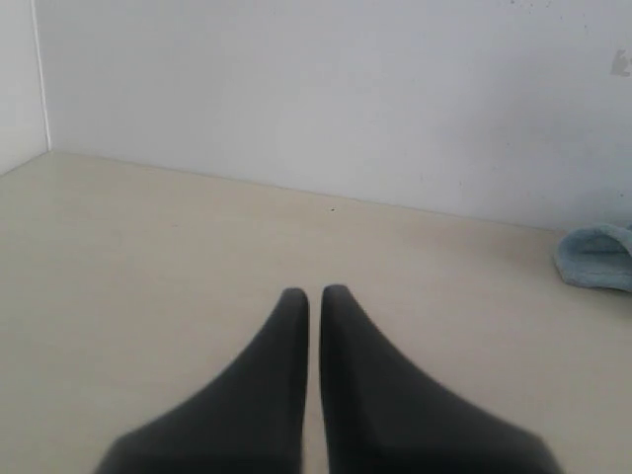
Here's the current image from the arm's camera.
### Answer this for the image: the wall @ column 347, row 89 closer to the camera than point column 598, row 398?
no

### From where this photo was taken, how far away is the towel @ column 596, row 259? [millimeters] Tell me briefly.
The towel @ column 596, row 259 sits 574 mm from the camera.

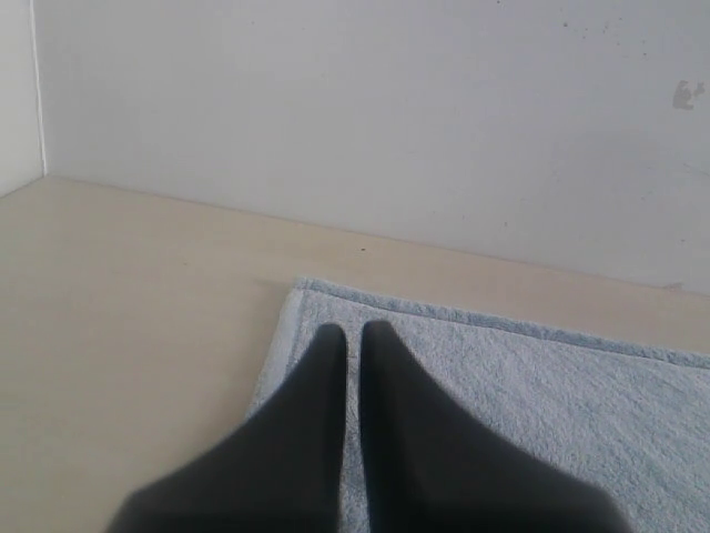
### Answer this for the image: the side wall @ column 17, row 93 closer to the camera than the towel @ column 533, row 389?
no

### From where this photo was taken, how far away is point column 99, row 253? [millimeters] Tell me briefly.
Point column 99, row 253 sits 558 mm from the camera.

